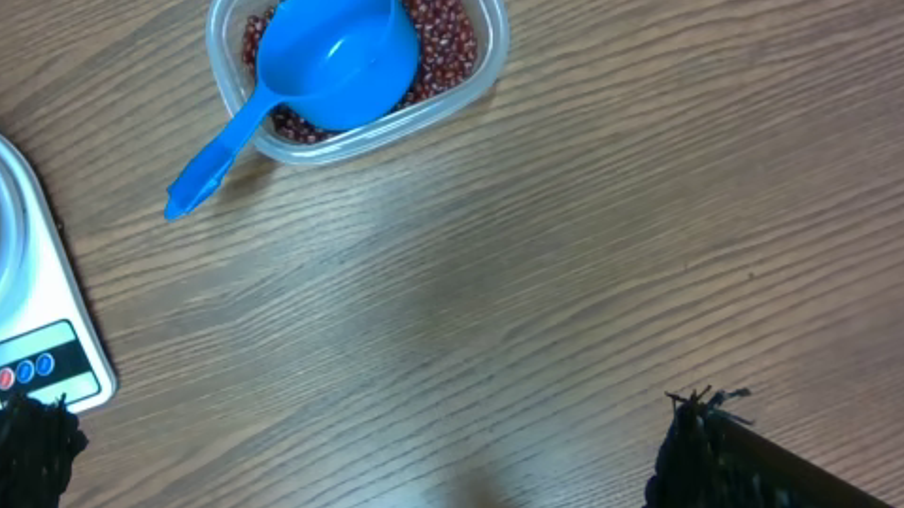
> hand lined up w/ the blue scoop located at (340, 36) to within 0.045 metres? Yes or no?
Yes
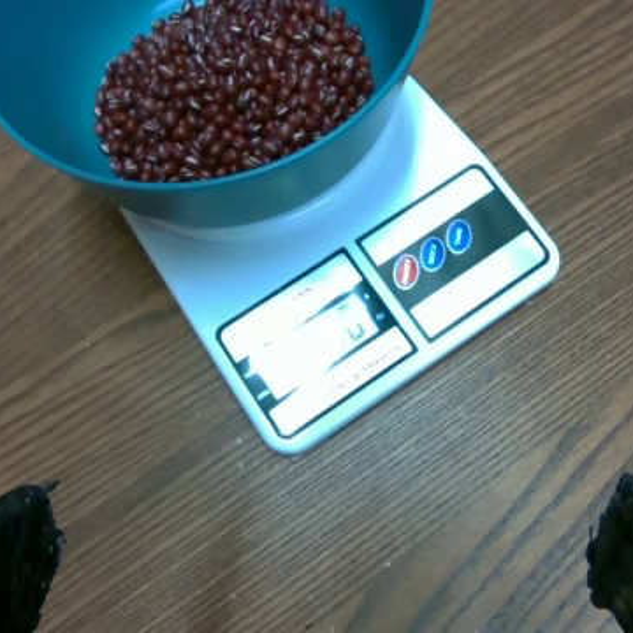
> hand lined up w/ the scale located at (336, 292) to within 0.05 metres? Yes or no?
Yes
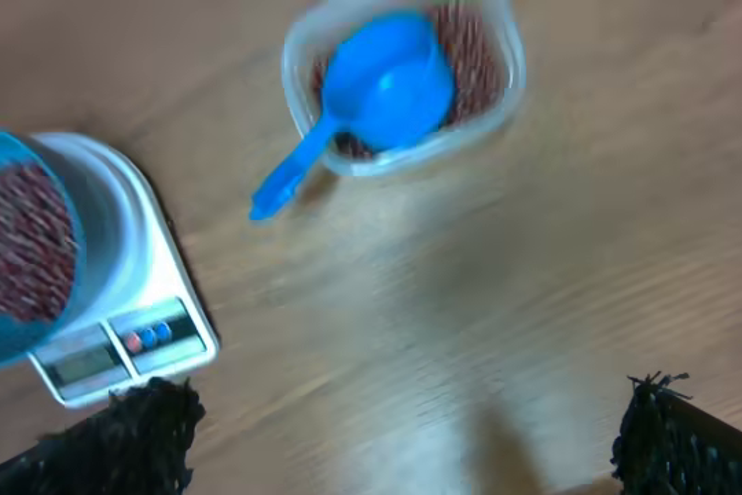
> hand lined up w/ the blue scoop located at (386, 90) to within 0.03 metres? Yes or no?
No
